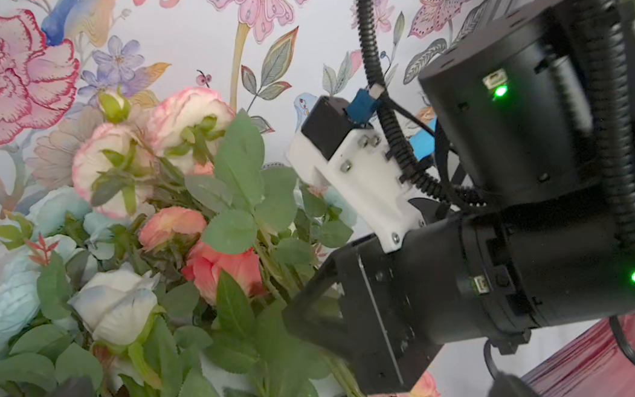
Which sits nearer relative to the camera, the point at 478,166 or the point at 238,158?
the point at 478,166

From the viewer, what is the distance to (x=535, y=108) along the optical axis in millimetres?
136

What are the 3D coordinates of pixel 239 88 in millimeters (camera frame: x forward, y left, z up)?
(517, 103, 135)

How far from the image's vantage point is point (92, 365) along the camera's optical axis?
269 millimetres

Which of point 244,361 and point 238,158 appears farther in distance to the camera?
point 244,361

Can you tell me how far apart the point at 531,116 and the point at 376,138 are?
88 mm

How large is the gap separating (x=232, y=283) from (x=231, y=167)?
120 mm

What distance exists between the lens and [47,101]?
390 millimetres

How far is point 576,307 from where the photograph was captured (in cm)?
16.2

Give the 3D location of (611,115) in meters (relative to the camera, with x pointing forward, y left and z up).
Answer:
(0.127, -0.088, 0.024)

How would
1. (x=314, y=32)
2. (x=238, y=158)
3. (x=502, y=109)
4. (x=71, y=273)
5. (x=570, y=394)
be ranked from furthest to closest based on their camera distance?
1. (x=314, y=32)
2. (x=71, y=273)
3. (x=570, y=394)
4. (x=238, y=158)
5. (x=502, y=109)

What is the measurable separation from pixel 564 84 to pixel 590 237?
0.05 m

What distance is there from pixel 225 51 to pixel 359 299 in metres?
0.37

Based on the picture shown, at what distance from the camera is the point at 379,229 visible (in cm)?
21.3

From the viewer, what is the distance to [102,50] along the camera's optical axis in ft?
1.29

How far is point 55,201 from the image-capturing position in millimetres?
380

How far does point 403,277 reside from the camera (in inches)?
7.97

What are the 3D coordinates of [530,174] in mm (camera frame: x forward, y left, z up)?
(147, -74, 8)

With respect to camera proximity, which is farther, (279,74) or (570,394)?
(279,74)

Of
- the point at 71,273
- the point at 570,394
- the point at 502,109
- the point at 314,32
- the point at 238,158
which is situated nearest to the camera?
the point at 502,109

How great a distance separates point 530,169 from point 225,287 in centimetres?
27.2

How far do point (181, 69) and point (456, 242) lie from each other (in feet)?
1.26

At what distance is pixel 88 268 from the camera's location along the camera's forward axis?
367 millimetres
